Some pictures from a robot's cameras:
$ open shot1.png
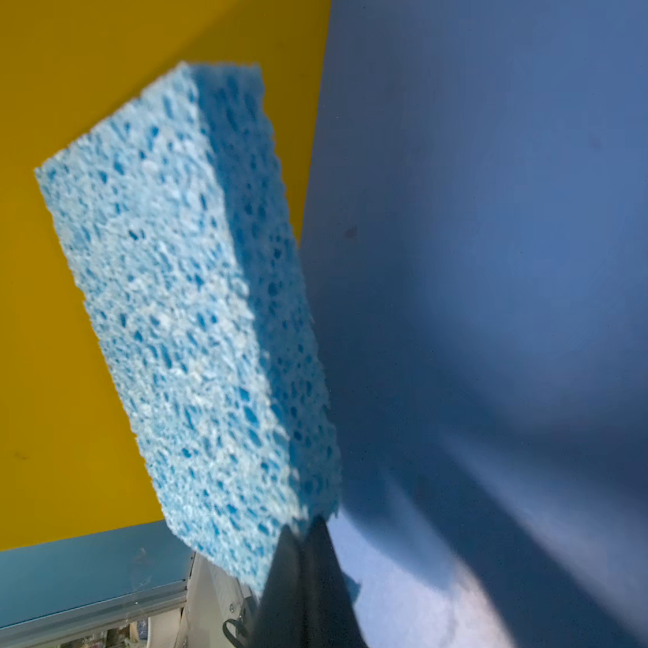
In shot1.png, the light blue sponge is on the left.
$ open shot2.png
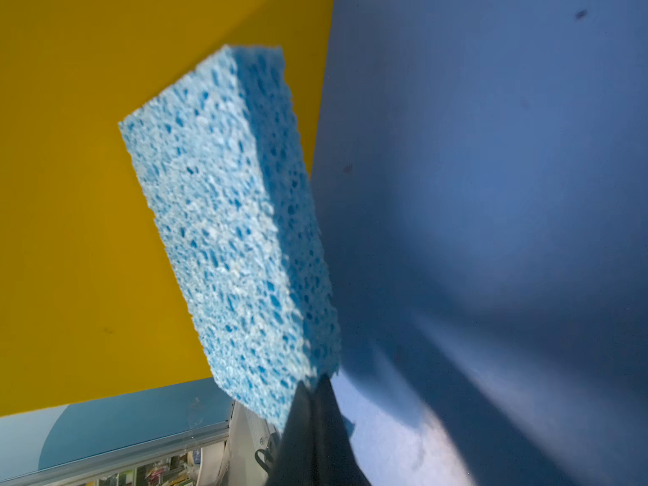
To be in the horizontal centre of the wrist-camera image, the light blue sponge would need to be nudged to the right.
